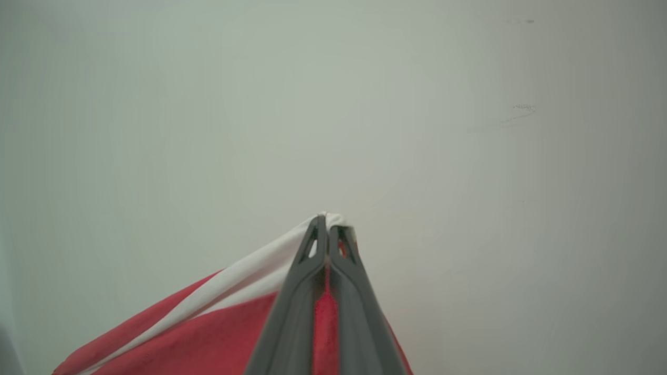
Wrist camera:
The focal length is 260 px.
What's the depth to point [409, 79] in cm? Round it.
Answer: Around 44 centimetres
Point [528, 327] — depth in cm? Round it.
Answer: Around 30 centimetres
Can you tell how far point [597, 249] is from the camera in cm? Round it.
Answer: Around 30 centimetres
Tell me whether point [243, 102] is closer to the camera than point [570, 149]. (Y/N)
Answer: N
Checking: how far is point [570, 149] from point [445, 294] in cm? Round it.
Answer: Around 27 centimetres
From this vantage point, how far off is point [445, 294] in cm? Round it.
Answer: Around 33 centimetres
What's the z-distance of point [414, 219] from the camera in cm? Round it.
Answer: Around 35 centimetres
